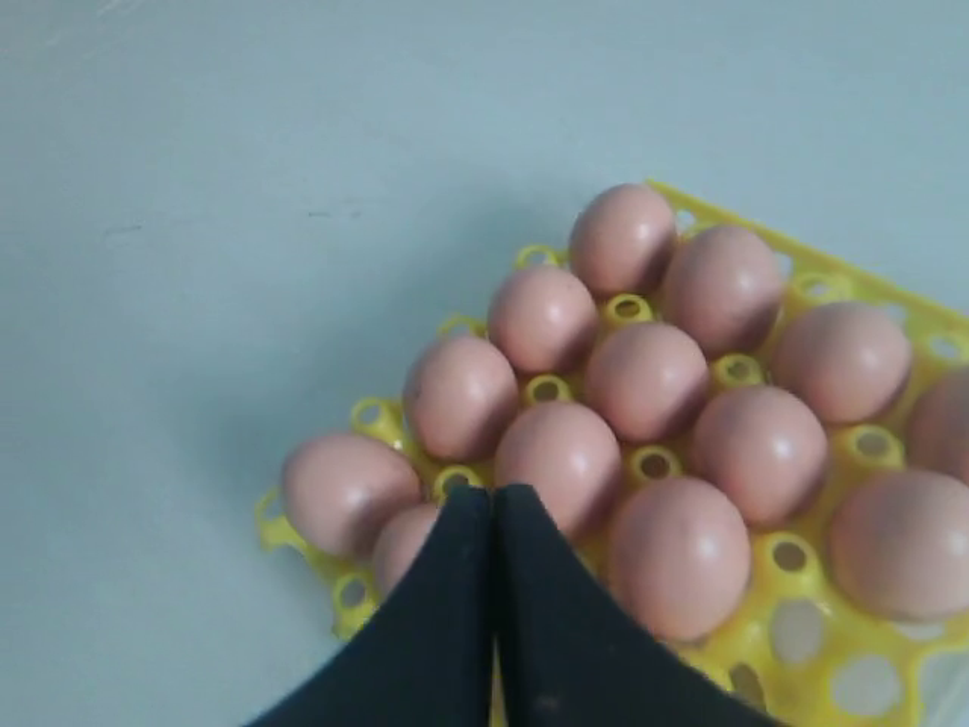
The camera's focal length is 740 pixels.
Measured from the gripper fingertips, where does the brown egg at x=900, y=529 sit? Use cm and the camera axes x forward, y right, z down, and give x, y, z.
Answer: [7.5, 10.7, 1.7]
